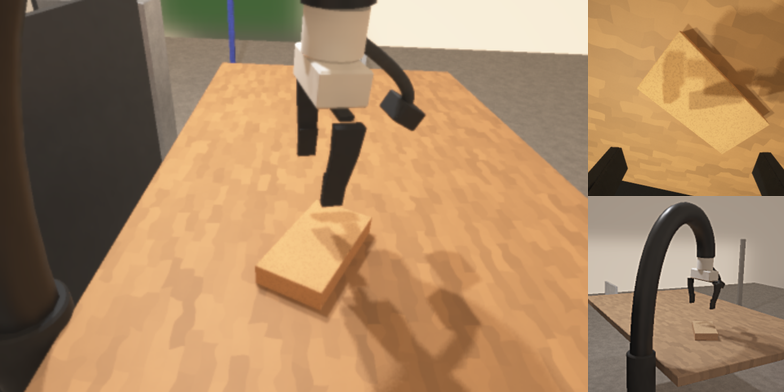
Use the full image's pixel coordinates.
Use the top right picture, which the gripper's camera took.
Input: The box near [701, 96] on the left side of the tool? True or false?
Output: false
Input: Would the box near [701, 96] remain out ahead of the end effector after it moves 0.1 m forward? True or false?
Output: false
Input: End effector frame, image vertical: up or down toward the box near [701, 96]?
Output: up
